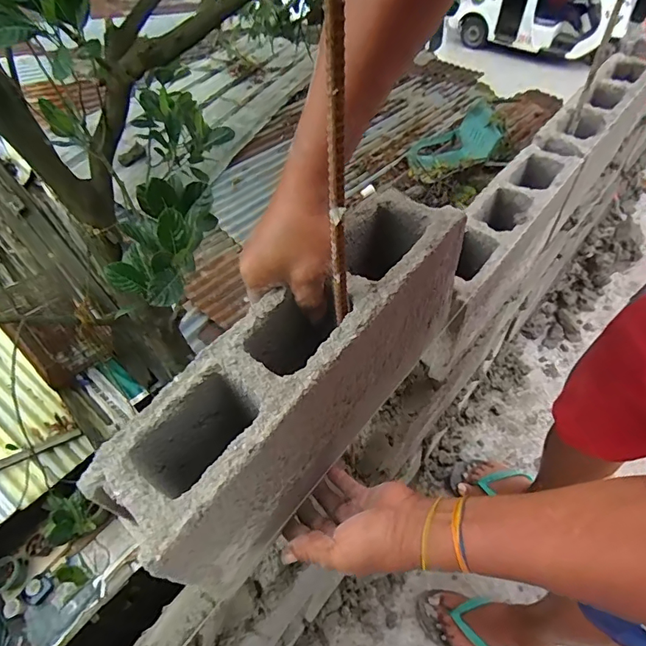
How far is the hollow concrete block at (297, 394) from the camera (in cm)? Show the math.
Opposite edges: (131, 533), (465, 215)
True size ≈ 43.6 cm
Apparent size = sqrt((465 - 131)^2 + (533 - 215)^2) = 461 px
Focal length ≈ 450 px
Depth = focal length * true size / apparent size = 450 * 43.6 / 461 = 42.6 cm
